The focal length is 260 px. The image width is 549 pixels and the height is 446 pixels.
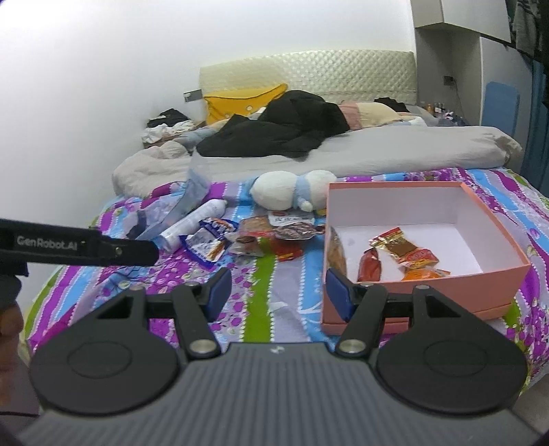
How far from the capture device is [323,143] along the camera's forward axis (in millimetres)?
1039

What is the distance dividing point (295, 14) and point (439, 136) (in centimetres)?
158.2

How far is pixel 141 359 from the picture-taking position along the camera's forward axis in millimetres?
46

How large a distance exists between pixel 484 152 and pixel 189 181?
108.8 cm

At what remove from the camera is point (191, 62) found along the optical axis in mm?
1873

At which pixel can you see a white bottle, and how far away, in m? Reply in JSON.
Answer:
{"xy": [192, 223], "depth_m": 0.635}

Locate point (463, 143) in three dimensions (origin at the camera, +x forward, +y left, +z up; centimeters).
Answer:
(80.3, -74.2, 27.5)

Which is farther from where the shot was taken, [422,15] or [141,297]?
[422,15]

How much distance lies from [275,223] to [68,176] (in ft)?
4.060

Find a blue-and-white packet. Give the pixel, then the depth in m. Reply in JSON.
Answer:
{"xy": [209, 244], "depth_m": 0.585}

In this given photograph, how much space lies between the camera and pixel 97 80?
3.834ft

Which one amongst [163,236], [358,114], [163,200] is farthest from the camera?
[358,114]

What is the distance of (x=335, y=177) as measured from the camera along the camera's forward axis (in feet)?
2.114

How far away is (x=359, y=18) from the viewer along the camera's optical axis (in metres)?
1.579

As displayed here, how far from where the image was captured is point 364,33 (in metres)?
1.647

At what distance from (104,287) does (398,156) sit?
0.924 metres

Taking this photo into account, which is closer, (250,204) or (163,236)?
(163,236)

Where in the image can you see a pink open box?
[494,274]

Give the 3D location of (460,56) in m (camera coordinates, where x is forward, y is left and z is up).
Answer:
(1.420, -1.528, 1.307)

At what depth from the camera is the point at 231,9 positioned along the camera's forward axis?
1617 millimetres
